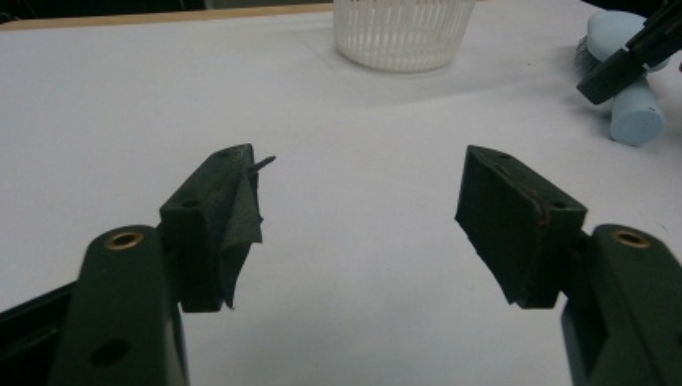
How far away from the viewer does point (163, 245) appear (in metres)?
0.078

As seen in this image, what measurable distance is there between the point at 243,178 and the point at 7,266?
0.418ft

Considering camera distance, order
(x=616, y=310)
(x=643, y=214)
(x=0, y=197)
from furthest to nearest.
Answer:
(x=643, y=214)
(x=0, y=197)
(x=616, y=310)

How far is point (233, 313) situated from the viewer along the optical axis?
0.470ft

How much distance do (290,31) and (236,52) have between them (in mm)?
81

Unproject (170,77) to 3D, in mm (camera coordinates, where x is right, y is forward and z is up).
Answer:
(-138, 284, 93)

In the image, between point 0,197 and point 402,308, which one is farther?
point 0,197

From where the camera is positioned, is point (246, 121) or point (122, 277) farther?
point (246, 121)

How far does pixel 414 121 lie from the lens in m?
0.267

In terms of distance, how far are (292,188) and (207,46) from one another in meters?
0.216

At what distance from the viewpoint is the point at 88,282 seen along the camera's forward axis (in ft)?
0.209

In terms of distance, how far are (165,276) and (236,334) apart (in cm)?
8.0

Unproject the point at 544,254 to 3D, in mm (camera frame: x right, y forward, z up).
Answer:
(44, 76, -13)

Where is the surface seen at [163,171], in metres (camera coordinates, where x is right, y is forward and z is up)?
(-0.101, 0.201, 0.012)

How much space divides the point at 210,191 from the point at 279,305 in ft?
0.263

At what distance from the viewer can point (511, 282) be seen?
0.085 metres

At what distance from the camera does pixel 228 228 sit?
9.0cm

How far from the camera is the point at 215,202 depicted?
0.082m

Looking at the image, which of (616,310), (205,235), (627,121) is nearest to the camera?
(616,310)

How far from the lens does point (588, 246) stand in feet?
0.237

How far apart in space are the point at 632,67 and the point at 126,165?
361 mm

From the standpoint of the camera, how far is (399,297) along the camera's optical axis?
0.155 m

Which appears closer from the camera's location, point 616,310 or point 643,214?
point 616,310
